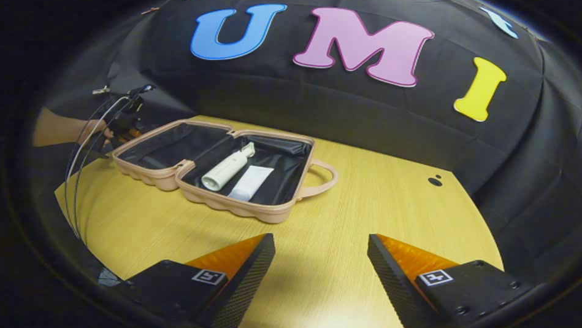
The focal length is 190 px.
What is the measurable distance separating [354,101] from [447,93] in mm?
329

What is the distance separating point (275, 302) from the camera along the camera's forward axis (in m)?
0.18

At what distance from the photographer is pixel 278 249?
0.869ft

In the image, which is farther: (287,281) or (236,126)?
(236,126)

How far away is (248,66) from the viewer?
20.82 inches

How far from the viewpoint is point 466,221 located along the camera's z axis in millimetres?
324

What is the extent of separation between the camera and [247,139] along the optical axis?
52.3 cm

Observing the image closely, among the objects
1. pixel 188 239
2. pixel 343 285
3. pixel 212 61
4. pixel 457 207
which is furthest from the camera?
pixel 212 61

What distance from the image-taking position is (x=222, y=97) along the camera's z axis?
0.66m

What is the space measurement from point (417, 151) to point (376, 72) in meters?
0.36

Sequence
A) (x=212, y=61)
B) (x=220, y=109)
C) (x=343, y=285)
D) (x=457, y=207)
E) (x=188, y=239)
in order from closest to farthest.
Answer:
(x=343, y=285)
(x=188, y=239)
(x=457, y=207)
(x=212, y=61)
(x=220, y=109)

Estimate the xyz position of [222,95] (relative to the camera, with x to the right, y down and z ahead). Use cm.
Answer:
(-28.2, -31.0, 64.8)

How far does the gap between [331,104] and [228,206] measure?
1.487ft

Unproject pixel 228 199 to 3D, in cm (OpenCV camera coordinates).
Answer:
(-11.0, 6.6, 30.3)

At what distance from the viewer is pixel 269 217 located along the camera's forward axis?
301 mm

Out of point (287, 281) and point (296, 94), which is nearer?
point (287, 281)

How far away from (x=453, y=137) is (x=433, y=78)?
0.27m

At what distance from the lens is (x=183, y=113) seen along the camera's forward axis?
0.68 metres

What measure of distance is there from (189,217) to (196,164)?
124mm

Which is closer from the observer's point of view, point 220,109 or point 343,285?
point 343,285

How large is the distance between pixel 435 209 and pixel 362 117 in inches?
15.50

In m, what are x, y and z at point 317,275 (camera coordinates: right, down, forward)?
(0.032, 0.184, 0.223)

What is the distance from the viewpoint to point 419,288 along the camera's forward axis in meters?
0.05
